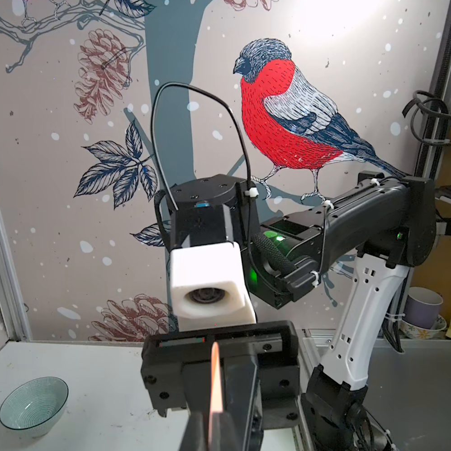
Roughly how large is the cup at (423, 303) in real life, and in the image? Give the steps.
Actual span ≈ 10.1 cm
Edge pixels: (416, 326), (428, 289)
Span in pixels = √((428 - 416)² + (326 - 289)²) = 39 px
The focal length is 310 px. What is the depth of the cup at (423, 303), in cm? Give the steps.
Depth = focal length × actual span / span in pixels = 310 × 10.1 / 39 = 80.3 cm
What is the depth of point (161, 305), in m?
0.838
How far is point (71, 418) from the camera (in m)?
0.603
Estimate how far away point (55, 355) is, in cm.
76.4
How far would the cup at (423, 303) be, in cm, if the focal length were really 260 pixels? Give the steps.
Depth = focal length × actual span / span in pixels = 260 × 10.1 / 39 = 67.3 cm
